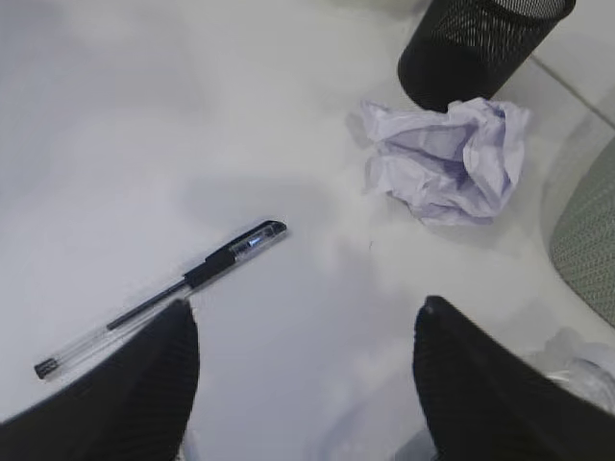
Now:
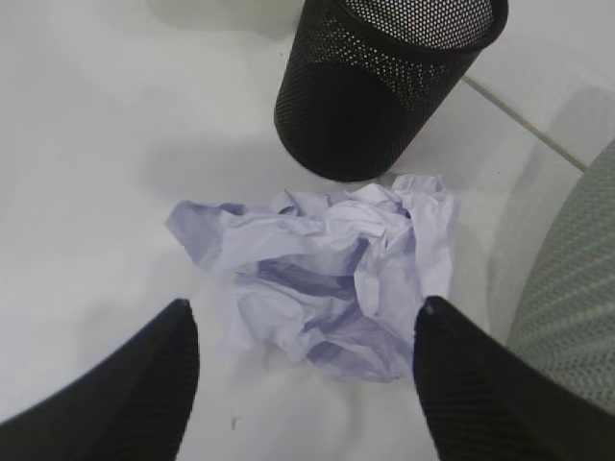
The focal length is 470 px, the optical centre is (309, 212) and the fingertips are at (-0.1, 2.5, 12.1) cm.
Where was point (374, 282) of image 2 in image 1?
[476, 153]
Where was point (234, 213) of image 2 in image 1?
[386, 111]
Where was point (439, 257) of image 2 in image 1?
[517, 146]
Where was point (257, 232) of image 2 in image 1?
[400, 122]
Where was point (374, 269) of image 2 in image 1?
[477, 145]
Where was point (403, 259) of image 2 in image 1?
[493, 148]
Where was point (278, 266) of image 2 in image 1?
[410, 148]
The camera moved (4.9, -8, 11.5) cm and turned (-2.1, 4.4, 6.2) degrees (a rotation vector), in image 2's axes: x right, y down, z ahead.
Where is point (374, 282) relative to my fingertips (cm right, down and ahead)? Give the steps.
Same point in image 1: (476, 153)
Lens distortion: small
Without the rotation = (476, 153) rotated by (2.1, -4.4, -6.2) degrees = (429, 122)
Shift in y = 122 - 282 = -160 px
Pixels from centre = 122 - 212 = -90 px
Depth = (focal length * move down - pixels from centre * move ahead) / shift = (470 * (-8) - (-90) * 11.5) / (-160) = (-3760 - (-1035)) / (-160) = -2725 / (-160) = 17.0 cm
Right of the camera = (x - centre x) * depth / focal length = (374 - 309) * 17.0 / 470 = 2.4 cm
Down from the camera = (y - centre y) * depth / focal length = (282 - 212) * 17.0 / 470 = 2.5 cm
Offset = (right, down, depth) - fingertips = (2.4, 2.5, 17.0) - (-0.1, 2.5, 12.1) = (2.5, 0.0, 4.9) cm
Between the fingers? no
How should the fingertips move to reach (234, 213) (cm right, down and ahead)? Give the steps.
Same point in image 1: (386, 111)
Lens distortion: small
Without the rotation = (386, 111) rotated by (2.1, -4.4, -6.2) degrees = (338, 88)
Shift in y = 88 - 213 = -125 px
Pixels from centre = 88 - 212 = -124 px
Depth = (focal length * move down - pixels from centre * move ahead) / shift = (470 * (-8) - (-124) * 11.5) / (-125) = (-3760 - (-1426)) / (-125) = -2334 / (-125) = 18.7 cm
Right of the camera = (x - centre x) * depth / focal length = (234 - 309) * 18.7 / 470 = -3.0 cm
Down from the camera = (y - centre y) * depth / focal length = (213 - 212) * 18.7 / 470 = 0.0 cm
Offset = (right, down, depth) - fingertips = (-3.0, 0.0, 18.7) - (-0.1, 2.5, 12.1) = (-2.9, -2.5, 6.6) cm
Between the fingers? no
